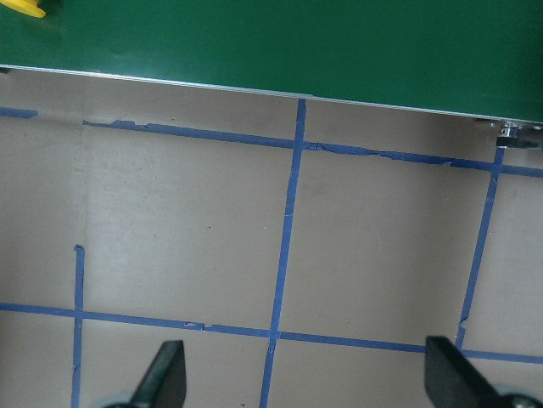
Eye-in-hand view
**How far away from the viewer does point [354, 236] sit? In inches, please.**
19.0

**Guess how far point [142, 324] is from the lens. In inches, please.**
19.7

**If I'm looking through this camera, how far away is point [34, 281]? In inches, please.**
19.2

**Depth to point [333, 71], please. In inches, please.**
14.9

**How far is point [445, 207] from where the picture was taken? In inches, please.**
18.8

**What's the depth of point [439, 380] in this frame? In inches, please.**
5.2

